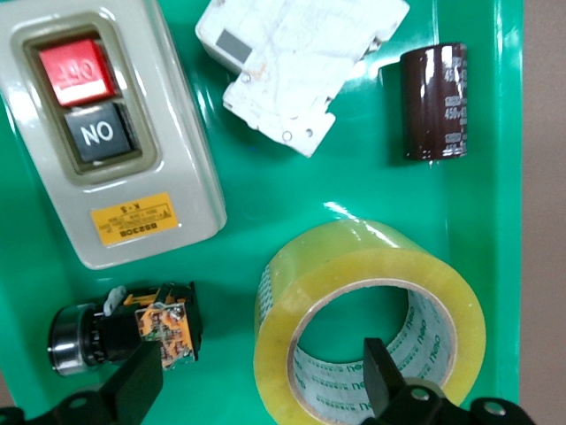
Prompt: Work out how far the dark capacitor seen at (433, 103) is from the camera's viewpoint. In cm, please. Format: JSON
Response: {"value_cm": 15.6}

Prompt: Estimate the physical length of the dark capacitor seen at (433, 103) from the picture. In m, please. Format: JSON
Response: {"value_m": 0.050}

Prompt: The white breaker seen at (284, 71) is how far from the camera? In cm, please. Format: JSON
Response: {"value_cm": 13.8}

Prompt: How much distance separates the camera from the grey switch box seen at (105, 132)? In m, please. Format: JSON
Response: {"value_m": 0.120}

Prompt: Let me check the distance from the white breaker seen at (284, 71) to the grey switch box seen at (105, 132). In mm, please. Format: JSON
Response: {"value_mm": 71}

